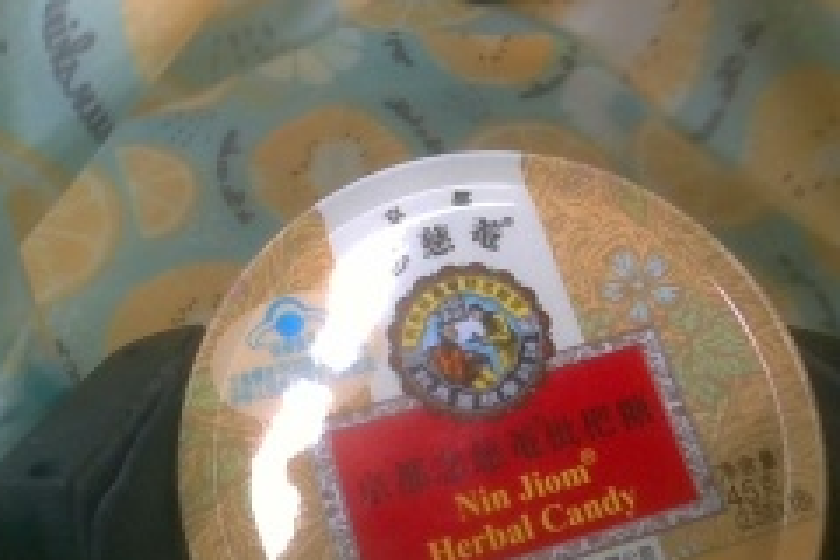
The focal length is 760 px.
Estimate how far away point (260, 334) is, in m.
0.075
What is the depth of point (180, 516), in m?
0.080
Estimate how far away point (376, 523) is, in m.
0.071
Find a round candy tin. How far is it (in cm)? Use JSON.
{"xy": [505, 477], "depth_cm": 7.2}
